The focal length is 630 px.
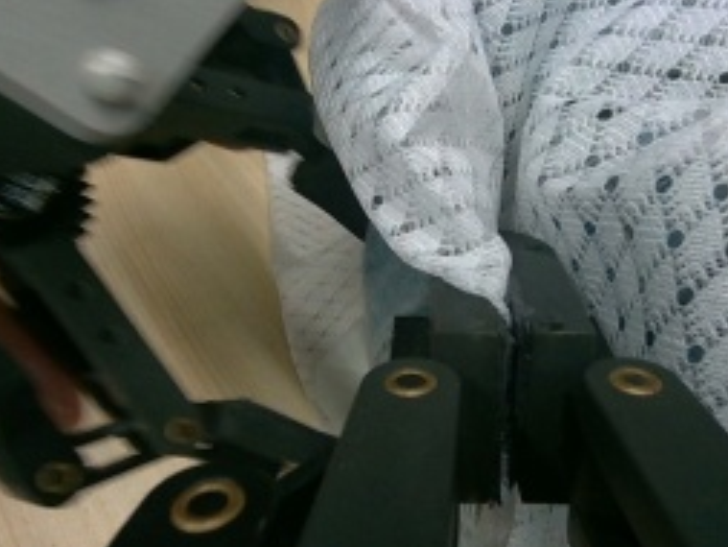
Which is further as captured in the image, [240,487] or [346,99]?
[346,99]

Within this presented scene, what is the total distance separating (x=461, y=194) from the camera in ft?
0.301

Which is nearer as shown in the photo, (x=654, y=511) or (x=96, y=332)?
(x=654, y=511)

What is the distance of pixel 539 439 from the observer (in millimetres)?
79

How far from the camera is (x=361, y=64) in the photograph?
91 mm

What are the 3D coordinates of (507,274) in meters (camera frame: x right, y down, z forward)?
(0.022, 0.000, 0.092)

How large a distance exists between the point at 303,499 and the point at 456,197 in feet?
0.152

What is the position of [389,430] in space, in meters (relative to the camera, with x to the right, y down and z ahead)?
(0.003, 0.016, 0.064)

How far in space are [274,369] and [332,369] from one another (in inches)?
1.05

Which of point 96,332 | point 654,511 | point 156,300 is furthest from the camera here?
point 156,300

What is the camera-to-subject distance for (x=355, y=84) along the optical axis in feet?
0.299

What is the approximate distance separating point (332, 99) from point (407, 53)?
0.52 inches

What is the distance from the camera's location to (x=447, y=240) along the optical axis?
9.2 cm

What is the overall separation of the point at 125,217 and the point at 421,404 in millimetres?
201

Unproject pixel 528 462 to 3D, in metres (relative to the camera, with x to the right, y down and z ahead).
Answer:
(0.021, 0.024, 0.080)

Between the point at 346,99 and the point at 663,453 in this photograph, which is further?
the point at 346,99

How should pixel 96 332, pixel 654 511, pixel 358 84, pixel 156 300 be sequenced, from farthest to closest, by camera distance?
pixel 156 300 > pixel 96 332 > pixel 358 84 > pixel 654 511

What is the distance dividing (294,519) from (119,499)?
16.2cm

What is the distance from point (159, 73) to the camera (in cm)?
7.1

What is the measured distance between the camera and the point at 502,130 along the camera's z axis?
10.2 cm

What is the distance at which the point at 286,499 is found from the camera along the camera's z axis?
6.4 centimetres

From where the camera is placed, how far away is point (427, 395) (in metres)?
0.070

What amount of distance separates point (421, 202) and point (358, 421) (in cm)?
3.7
